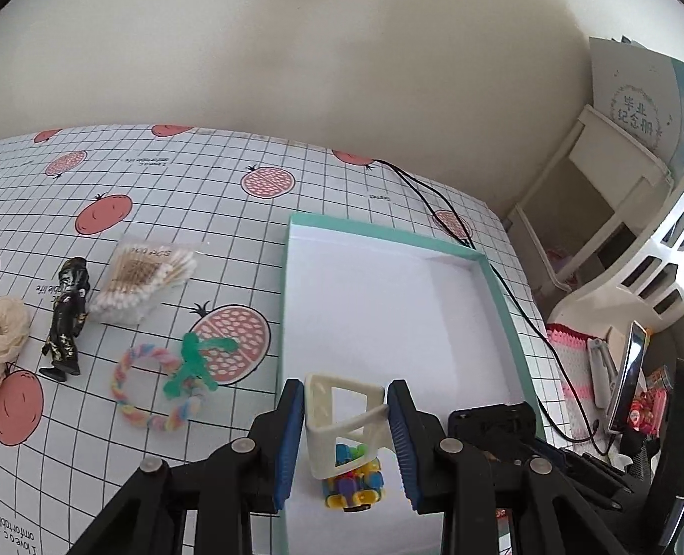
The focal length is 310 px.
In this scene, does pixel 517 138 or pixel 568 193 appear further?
pixel 568 193

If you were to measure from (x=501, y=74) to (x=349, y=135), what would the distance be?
0.289m

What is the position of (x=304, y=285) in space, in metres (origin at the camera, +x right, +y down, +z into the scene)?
(-0.033, 0.007, 0.269)

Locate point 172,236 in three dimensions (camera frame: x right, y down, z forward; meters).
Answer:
(-0.164, -0.044, 0.264)

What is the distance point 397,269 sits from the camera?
317mm

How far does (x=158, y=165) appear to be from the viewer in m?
0.325

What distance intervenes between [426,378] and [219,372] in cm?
16.8

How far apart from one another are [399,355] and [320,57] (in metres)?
0.437

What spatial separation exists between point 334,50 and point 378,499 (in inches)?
21.01

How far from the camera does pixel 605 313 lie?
0.353 m

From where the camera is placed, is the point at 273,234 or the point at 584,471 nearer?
the point at 584,471

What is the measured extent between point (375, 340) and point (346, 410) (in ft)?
0.223

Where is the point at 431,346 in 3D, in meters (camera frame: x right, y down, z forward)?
(0.082, 0.062, 0.268)

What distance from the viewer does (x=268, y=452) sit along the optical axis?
0.236 ft

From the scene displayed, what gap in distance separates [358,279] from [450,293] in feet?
0.353

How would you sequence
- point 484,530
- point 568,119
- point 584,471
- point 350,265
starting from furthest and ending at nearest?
point 568,119 → point 350,265 → point 584,471 → point 484,530

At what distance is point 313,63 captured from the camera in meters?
0.392

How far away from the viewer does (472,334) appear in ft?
0.963

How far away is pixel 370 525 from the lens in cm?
15.7

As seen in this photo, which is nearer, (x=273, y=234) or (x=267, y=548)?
(x=267, y=548)

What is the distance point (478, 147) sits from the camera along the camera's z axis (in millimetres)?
488

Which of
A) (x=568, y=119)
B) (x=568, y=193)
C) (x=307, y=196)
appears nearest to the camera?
(x=307, y=196)

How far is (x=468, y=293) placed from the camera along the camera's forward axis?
1.085 ft
